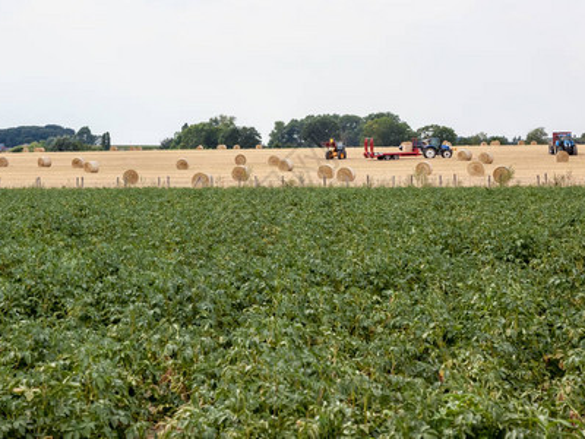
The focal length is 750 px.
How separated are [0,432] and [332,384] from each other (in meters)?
3.07

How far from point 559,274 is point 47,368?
378 inches

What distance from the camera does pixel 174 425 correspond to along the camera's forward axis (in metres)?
6.33

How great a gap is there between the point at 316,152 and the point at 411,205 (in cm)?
3984

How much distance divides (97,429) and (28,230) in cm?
1296

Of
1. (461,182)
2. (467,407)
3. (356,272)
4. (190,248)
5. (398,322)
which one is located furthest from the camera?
(461,182)

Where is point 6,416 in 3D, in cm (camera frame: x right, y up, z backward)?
(-258, -178, -666)

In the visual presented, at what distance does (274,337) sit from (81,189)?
27.6 metres

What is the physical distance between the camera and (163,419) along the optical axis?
7.72 meters

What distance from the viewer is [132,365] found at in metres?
8.19

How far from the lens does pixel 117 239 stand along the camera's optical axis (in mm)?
17563

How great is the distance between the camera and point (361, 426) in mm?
6130

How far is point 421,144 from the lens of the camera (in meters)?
58.2

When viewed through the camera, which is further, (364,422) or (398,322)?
(398,322)

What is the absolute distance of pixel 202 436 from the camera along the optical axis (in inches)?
238

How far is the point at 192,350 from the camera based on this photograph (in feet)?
27.4

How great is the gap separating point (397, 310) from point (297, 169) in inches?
1578

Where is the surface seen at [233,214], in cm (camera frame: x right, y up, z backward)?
(-170, 15, -2149)

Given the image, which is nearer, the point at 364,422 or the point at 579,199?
the point at 364,422

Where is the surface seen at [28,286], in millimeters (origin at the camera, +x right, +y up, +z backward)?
(-4178, -1054, -11686)

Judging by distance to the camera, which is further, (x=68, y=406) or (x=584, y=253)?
(x=584, y=253)

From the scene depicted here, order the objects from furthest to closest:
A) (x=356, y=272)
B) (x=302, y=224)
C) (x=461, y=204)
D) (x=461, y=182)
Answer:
(x=461, y=182), (x=461, y=204), (x=302, y=224), (x=356, y=272)

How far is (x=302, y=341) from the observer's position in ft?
29.0
